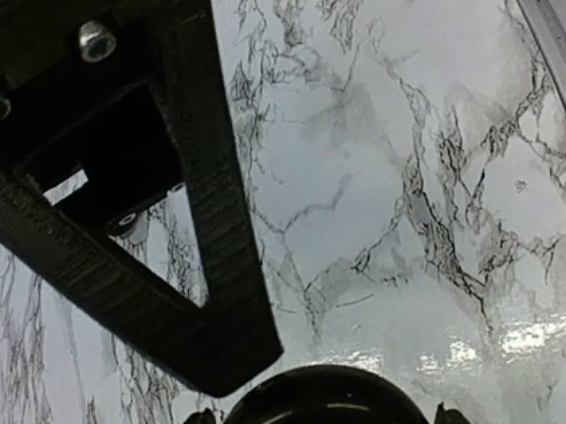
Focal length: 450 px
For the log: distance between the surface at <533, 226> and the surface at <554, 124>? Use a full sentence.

The direct distance between the surface at <533, 226> and the surface at <554, 124> works out to 2.2 inches.

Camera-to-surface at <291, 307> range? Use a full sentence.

From where the picture was taken, the surface at <291, 307> is about 10.3 inches away.

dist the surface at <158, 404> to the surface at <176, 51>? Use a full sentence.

From the surface at <158, 404> to the surface at <176, 51> it is 11.4 inches.

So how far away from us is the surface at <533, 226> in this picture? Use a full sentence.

From where the picture was taken, the surface at <533, 226> is about 7.7 inches away.

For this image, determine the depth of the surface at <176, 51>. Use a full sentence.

The distance from the camera to the surface at <176, 51> is 2.7 inches.

